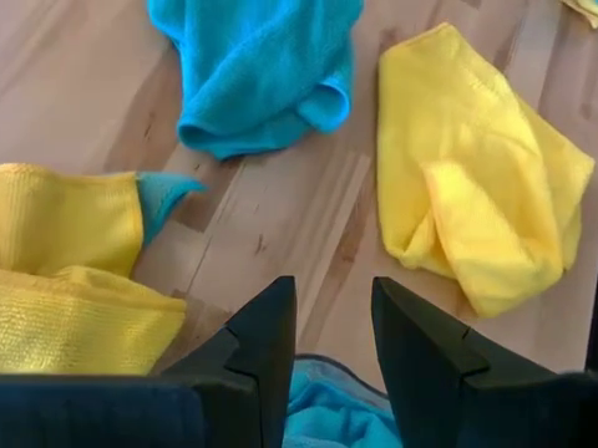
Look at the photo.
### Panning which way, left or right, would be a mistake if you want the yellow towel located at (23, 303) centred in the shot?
right

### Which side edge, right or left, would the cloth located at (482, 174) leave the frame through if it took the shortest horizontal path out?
right

